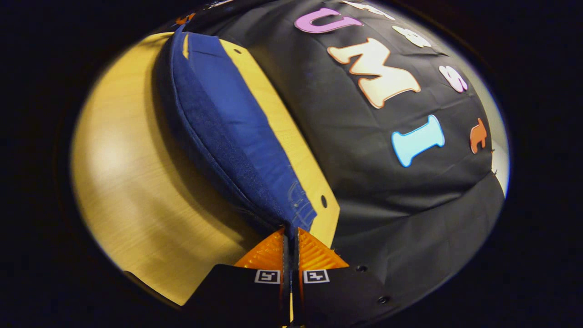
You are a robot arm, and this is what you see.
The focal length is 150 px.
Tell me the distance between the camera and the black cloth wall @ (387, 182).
Roughly 56.0 cm.

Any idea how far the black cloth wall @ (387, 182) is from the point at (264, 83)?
Roughly 72.7 cm.

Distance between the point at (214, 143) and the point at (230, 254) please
Roughly 15.8 cm.

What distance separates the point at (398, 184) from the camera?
Roughly 54.4 cm.

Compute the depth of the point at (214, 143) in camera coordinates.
Roughly 11.4 cm.

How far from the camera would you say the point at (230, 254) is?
Roughly 14.4 cm.

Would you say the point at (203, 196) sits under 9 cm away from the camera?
Nope.

